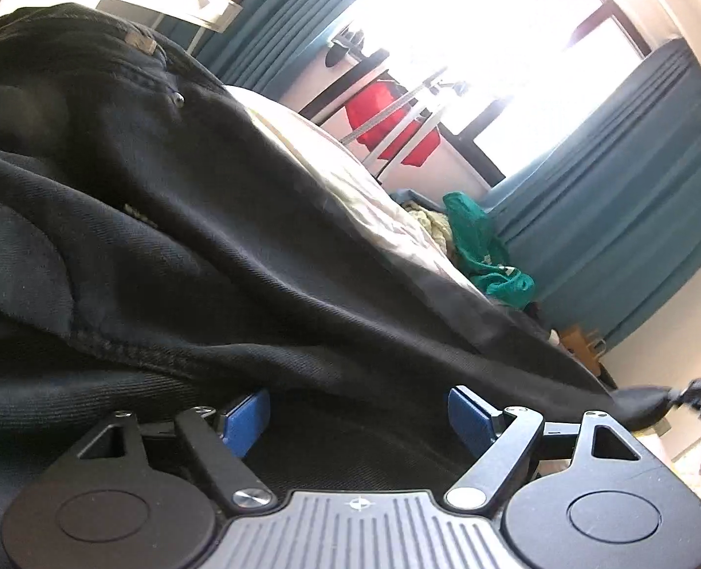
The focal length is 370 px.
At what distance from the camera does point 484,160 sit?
5.775ft

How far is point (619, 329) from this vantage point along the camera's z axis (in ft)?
5.605

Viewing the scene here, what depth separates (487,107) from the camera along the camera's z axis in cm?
169.3

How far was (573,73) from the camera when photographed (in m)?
1.506

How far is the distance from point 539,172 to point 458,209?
48.4 cm

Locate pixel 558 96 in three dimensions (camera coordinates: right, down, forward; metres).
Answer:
(1.112, -1.043, 1.581)

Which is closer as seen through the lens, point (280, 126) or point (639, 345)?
point (280, 126)

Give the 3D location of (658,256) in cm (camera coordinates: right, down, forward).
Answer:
(172.1, -19.0, 152.6)

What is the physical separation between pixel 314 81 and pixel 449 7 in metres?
0.852

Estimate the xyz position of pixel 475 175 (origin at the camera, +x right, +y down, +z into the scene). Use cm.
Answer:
(63.0, -56.3, 175.2)

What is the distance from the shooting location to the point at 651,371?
56.61 inches

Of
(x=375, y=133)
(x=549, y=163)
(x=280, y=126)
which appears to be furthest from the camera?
(x=549, y=163)

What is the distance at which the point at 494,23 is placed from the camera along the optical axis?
4.899 ft

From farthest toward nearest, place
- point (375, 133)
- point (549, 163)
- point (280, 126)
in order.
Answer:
point (549, 163) > point (375, 133) > point (280, 126)

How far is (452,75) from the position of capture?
1.097 m

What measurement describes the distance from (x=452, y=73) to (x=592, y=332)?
1556mm

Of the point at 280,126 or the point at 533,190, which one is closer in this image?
the point at 280,126

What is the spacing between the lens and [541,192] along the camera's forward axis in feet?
5.258

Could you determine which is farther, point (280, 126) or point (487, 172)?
point (487, 172)

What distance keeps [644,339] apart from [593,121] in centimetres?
123.4

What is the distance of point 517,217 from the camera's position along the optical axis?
1675 millimetres

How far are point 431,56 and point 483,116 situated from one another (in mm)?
419

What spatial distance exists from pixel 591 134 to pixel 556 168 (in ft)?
0.925
